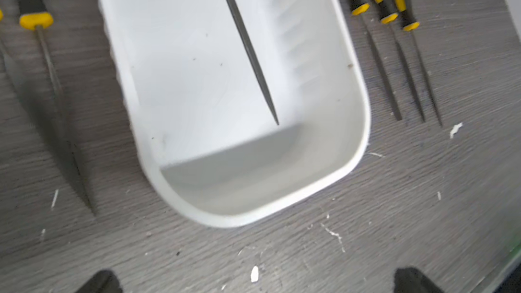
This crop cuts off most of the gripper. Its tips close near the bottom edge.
1. I need to line up with the thin blade at (238, 19). How far sideways?
Left: 1.0 centimeters.
2. Would the hand remain short of the thin blade at (238, 19) following a 40 centimeters forward move along its axis?
Options: Yes | No
No
3. If the end effector travels 6 centimeters straight along where it's pointed, does it stop short of the box at (355, 108)?
Options: No | Yes
Yes
4. End effector frame, image vertical: up or down toward the thin blade at (238, 19)?
Options: up | down
up
5. What's the lateral misalignment of the box at (355, 108) relative to the jaws?
Options: left: 7.6 centimeters | right: 7.6 centimeters
right: 7.6 centimeters
